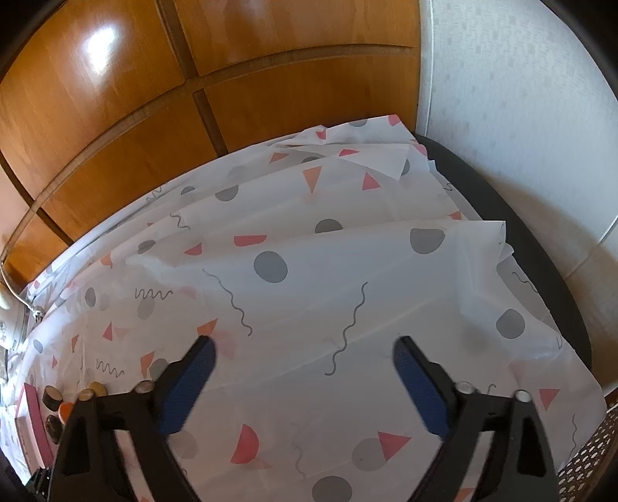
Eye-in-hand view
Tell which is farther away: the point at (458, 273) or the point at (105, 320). the point at (105, 320)
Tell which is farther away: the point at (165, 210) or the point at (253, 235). the point at (165, 210)
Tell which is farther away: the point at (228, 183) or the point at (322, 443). the point at (228, 183)
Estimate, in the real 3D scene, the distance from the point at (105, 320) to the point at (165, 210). 18.6 cm
